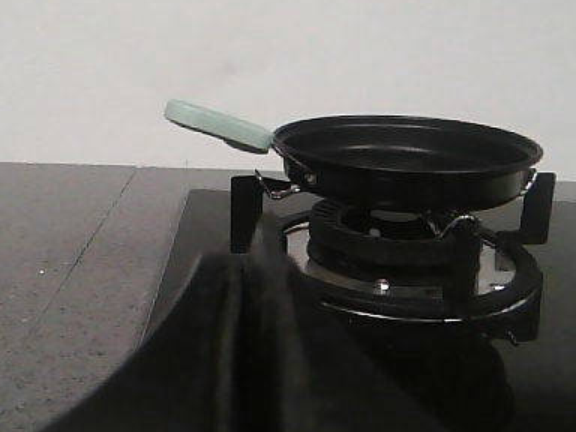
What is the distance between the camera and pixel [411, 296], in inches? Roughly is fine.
About 17 in from the camera.

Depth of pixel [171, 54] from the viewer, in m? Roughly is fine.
It's about 0.70 m away.

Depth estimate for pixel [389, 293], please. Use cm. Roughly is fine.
I'd estimate 43 cm.

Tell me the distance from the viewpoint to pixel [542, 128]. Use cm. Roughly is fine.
75 cm or so.

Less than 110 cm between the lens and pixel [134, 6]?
Yes.

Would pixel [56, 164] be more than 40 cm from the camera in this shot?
Yes.

